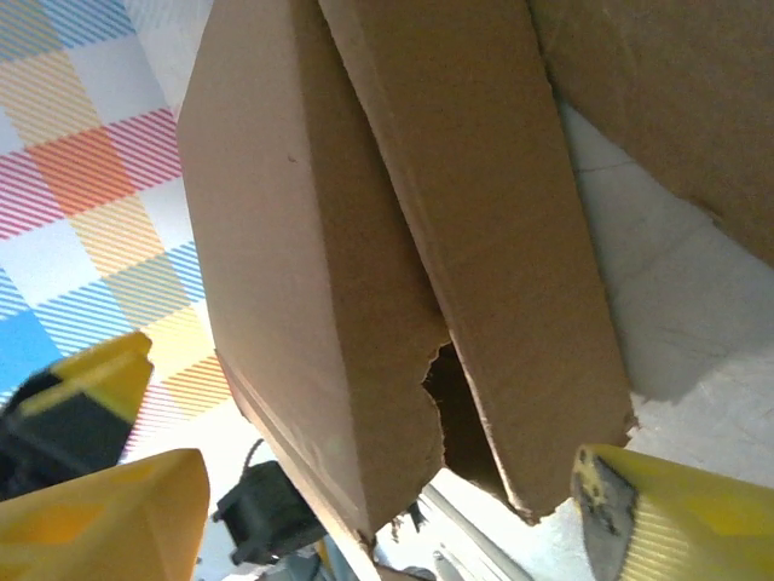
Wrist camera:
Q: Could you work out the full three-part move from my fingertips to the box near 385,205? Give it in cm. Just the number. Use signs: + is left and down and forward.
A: +0.1, -4.2, +3.9
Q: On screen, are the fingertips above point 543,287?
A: no
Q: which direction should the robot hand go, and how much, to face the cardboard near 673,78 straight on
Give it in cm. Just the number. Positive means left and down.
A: -6.2, -6.9
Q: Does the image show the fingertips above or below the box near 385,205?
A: below
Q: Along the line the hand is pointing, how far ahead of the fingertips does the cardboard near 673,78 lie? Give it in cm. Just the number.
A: 4.5
